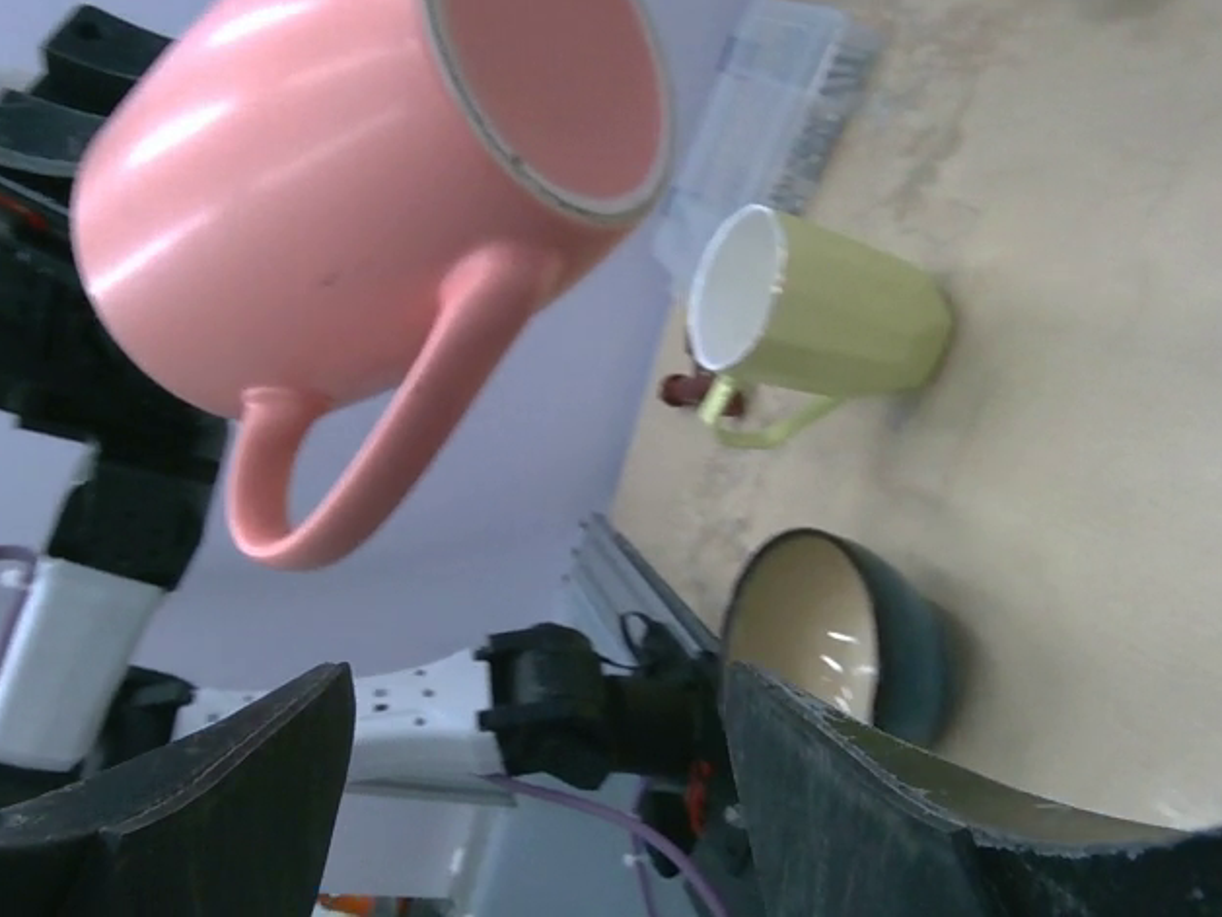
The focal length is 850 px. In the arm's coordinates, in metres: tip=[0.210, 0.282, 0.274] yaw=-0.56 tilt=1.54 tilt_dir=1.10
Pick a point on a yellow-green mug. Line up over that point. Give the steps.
Yellow-green mug: at (820, 318)
Spot straight below the gripper: right of the picture
Offset right in the picture ≈ -0.057 m
Offset up in the picture ≈ 0.237 m
Picture right, in the arm's axes = (cos(yaw), sin(yaw)) = (cos(-0.56), sin(-0.56)) = (0.847, -0.531)
Picture up, in the arm's axes = (-sin(yaw), cos(yaw)) = (0.531, 0.847)
Move = offset right × picture right + offset up × picture up = -0.057 × (0.847, -0.531) + 0.237 × (0.531, 0.847) = (0.078, 0.231) m
Goal = tip + move = (0.210, 0.282) + (0.078, 0.231) = (0.288, 0.513) m
Distance to move = √(0.078² + 0.231²) = 0.244 m
Lined up to begin with (within 0.02 m)? 0.244 ≥ 0.02, so no
